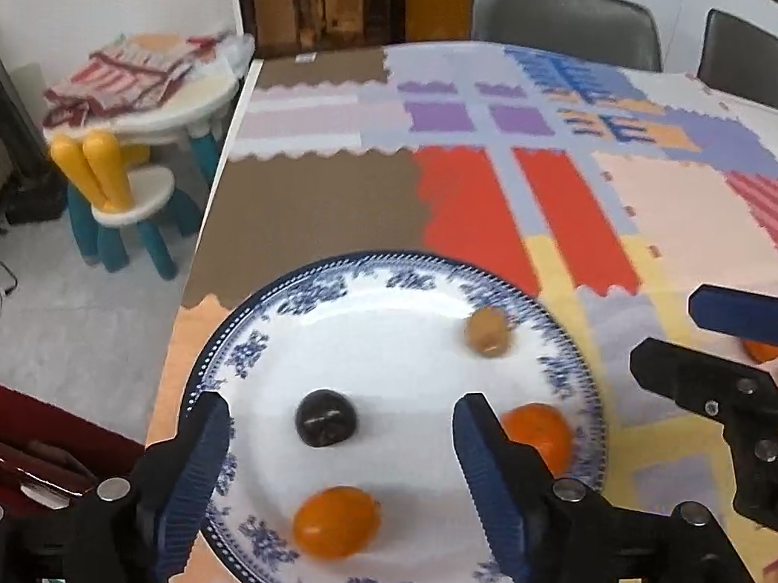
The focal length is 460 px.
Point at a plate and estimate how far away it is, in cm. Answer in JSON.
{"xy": [271, 316], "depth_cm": 26.1}
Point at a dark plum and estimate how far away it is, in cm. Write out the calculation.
Location: (325, 417)
Endpoints: (294, 424), (357, 411)
Size in the image = √((357 - 294)² + (424 - 411)²) = 64 px
True size ≈ 3.0 cm
Depth = focal length · true size / size in the image = 460 · 3.0 / 64 = 21.6 cm
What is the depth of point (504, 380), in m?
0.233
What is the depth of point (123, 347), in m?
1.142
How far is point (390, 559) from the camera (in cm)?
17.5
